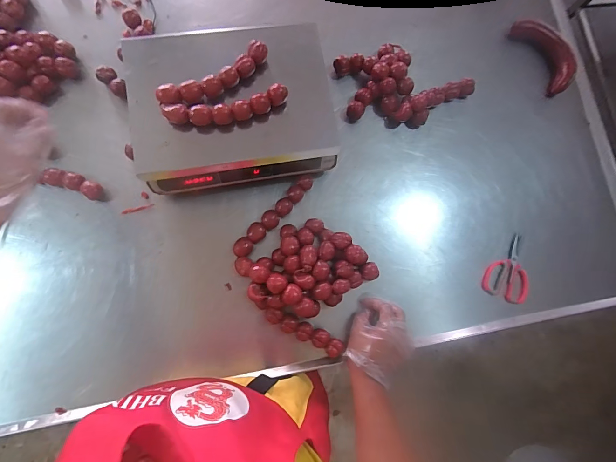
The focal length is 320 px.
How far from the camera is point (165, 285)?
60.6 cm

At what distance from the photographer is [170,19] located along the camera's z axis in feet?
2.260

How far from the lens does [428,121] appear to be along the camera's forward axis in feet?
2.355

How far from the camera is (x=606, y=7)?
5.403 feet

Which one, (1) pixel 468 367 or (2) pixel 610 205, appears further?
(1) pixel 468 367

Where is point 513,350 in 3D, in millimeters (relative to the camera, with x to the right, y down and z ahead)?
(872, 510, 1371)

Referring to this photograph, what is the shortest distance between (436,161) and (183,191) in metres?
0.524

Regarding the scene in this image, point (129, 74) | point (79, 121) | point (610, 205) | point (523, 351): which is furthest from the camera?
point (523, 351)

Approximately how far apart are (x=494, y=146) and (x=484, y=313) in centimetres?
35.0

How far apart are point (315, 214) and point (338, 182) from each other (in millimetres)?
81

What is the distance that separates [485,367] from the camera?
137.5 centimetres

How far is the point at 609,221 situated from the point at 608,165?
0.128 m

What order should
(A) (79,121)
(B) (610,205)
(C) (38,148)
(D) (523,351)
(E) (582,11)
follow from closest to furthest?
(C) (38,148) < (A) (79,121) < (B) (610,205) < (D) (523,351) < (E) (582,11)

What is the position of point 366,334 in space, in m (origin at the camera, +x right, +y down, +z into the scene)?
(0.103, 0.182, 0.570)

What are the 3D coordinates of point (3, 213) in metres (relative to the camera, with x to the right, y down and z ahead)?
(-0.363, -0.021, 0.384)

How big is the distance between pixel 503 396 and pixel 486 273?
3.293 feet

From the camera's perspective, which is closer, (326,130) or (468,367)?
(326,130)

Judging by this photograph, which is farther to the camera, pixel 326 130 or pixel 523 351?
pixel 523 351

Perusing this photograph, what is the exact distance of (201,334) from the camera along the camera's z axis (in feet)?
1.981

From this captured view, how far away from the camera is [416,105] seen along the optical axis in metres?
0.654

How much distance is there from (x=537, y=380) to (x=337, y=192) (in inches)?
51.21

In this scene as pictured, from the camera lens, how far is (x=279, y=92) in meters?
0.543

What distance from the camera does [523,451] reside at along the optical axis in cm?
128.9
